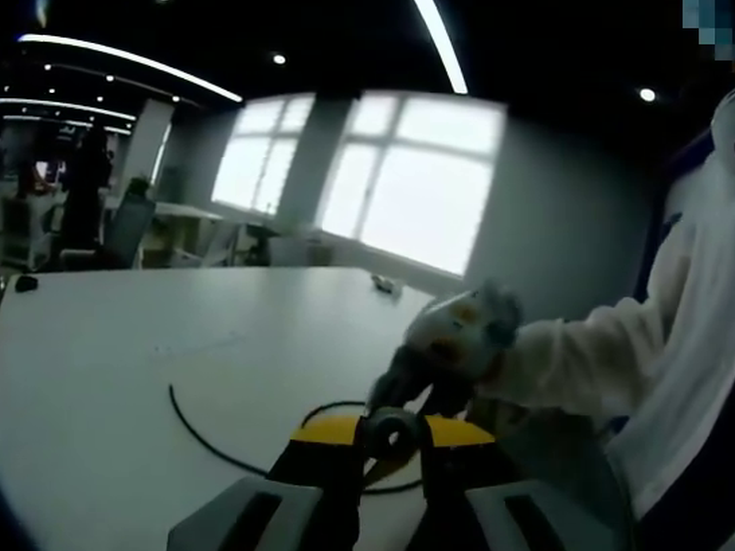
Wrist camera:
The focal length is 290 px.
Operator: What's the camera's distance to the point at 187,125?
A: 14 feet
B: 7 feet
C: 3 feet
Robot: A
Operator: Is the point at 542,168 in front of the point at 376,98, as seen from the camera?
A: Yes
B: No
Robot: A
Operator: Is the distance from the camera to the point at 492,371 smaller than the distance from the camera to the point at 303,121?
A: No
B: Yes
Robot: B
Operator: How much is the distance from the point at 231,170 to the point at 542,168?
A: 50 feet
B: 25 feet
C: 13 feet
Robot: C
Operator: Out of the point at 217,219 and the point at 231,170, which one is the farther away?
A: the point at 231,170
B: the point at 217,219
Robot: A
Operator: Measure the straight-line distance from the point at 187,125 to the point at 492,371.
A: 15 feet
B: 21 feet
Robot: B
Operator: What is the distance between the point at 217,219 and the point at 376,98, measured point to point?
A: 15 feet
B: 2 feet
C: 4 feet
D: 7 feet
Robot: D
